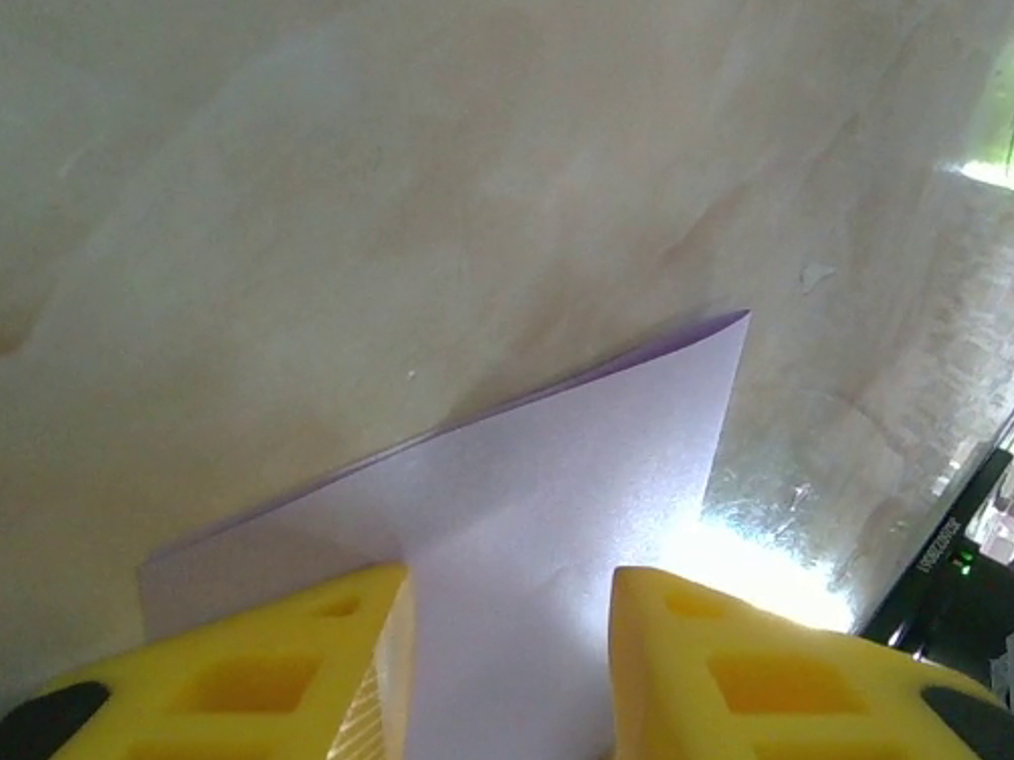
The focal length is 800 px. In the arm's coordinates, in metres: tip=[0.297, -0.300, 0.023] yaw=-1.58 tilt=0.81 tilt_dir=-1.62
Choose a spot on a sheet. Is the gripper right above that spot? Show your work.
Sheet: at (558, 490)
Where the gripper would land: (450, 559)
Error right in the picture: about 0.020 m
Error up in the picture: about -0.001 m
Picture right, in the arm's axes = (cos(yaw), sin(yaw)) = (cos(-1.58), sin(-1.58)) = (-0.009, -1.000)
Picture up, in the arm's axes = (-sin(yaw), cos(yaw)) = (1.000, -0.009)
Move = error right * picture right + error up * picture up = 0.020 * (-0.009, -1.000) + (-0.001) * (1.000, -0.009) = (-0.001, -0.020) m
Goal = tip + move = (0.297, -0.300) + (-0.001, -0.020) = (0.296, -0.320) m
Length of the move = sqrt((-0.001)^2 + (-0.020)^2) = 0.02002 m
Lined up (within 0.02 m)? 0.02002 >= 0.02, so no
